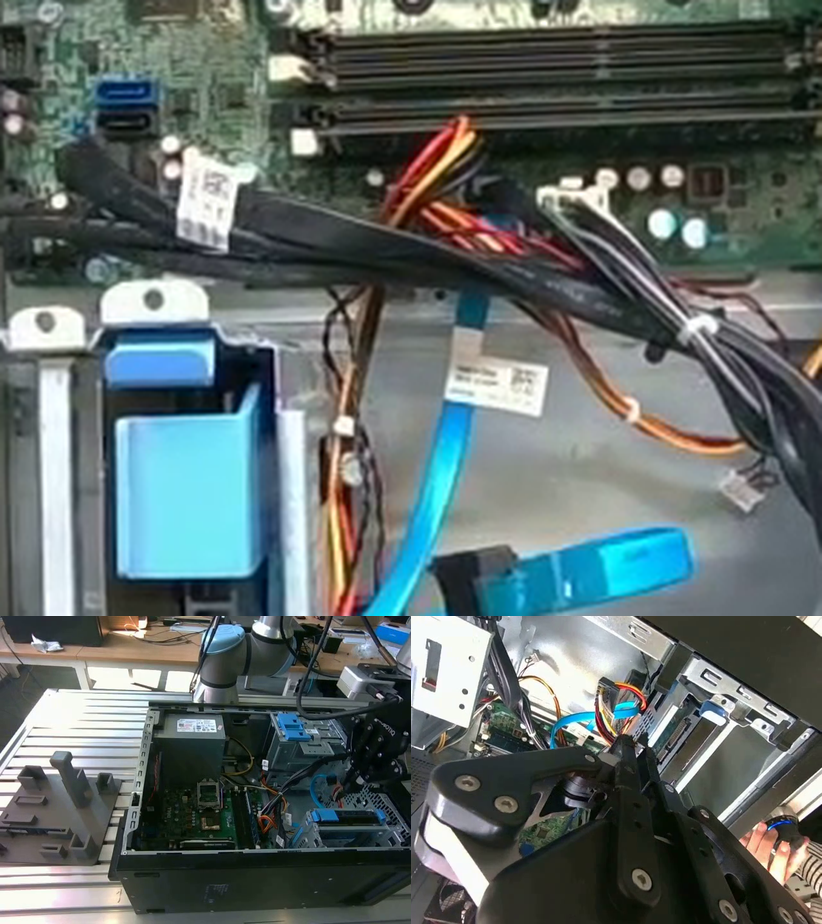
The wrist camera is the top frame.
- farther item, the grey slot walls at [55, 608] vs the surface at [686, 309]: The surface at [686, 309].
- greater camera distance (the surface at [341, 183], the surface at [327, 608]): The surface at [341, 183].
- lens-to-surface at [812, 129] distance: 318 mm.
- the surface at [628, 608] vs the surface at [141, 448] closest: The surface at [141, 448].
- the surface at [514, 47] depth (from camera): 317 mm.
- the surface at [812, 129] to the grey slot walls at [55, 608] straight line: 238 mm.
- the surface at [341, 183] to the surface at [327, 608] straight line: 128 mm.
